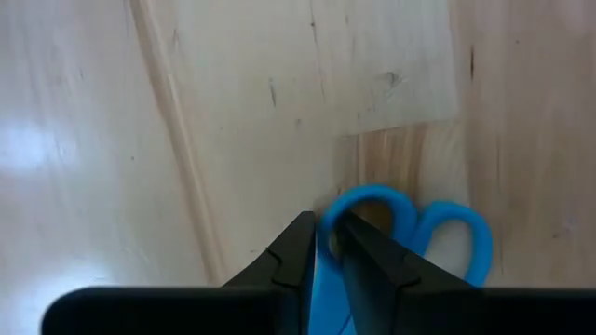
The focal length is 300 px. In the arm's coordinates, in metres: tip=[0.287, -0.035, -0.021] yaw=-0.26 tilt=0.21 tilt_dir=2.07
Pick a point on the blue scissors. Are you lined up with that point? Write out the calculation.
Blue scissors: at (328, 287)
Where the gripper would land: (328, 223)
Offset right in the image ≈ 0.001 m
Offset up in the image ≈ -0.023 m
Image right, in the arm's axes = (cos(yaw), sin(yaw)) = (cos(-0.26), sin(-0.26)) = (0.966, -0.257)
Image up, in the arm's axes = (-sin(yaw), cos(yaw)) = (0.257, 0.966)
Move = offset right · image right + offset up · image up = 0.001 · (0.966, -0.257) + (-0.023) · (0.257, 0.966) = (-0.005, -0.022) m
Target = tip + move = (0.287, -0.035) + (-0.005, -0.022) = (0.282, -0.057) m
Length of the move = √((-0.005)² + (-0.022)²) = 0.023 m
Lined up (within 0.02 m)? 0.023 ≥ 0.02, so no
